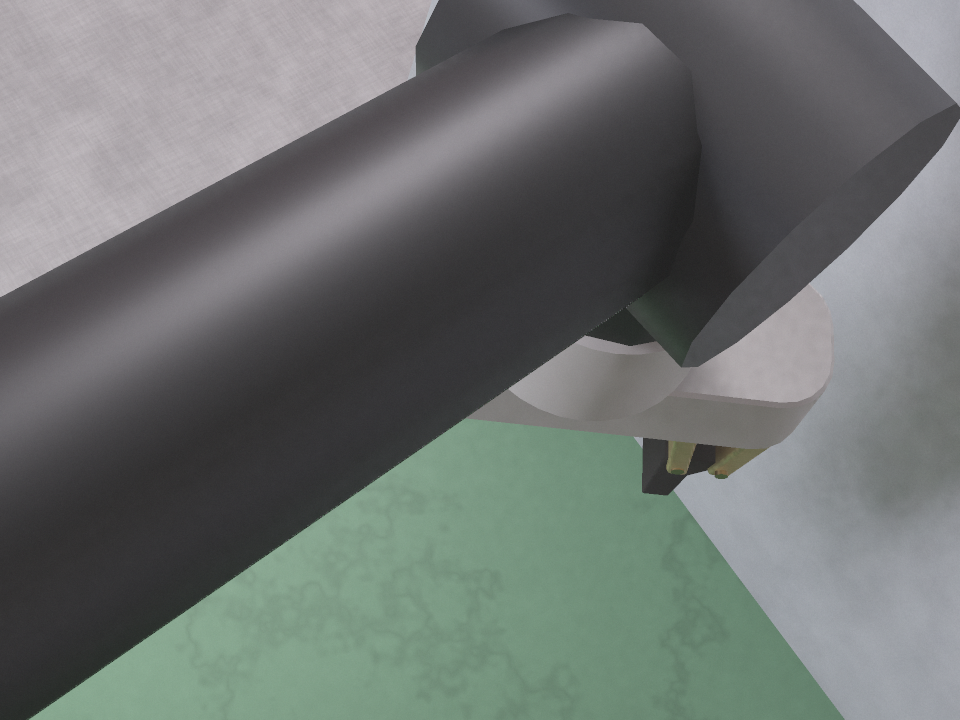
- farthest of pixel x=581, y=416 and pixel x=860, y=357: Pixel x=860, y=357
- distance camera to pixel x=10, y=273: 174.7 cm
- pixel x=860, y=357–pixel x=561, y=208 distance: 34.3 cm
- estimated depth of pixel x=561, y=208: 41.8 cm
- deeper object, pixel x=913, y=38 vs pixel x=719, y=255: Pixel x=913, y=38
